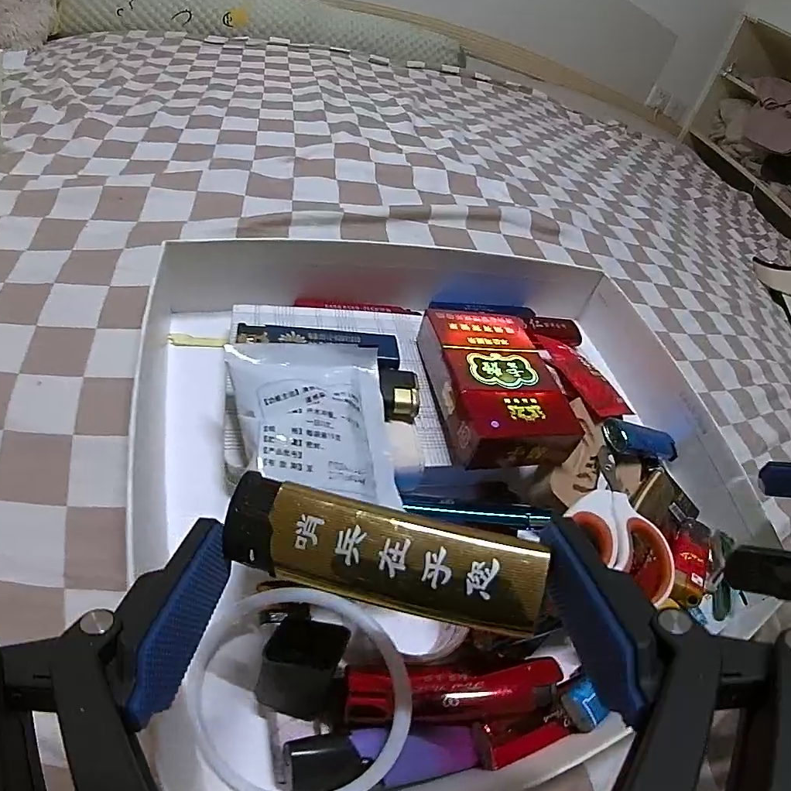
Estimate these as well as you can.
Looking at the picture, what's the actual width of the gold lighter seen at [361, 551] in millimetres? Digits only.
21
How far off is the checkered bedspread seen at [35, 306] from whoever took this picture in millimetres? Digits only.
226
Which is nearer to us in this shot, the white shallow tray seen at [176, 484] or the gold lighter seen at [361, 551]?
gold lighter
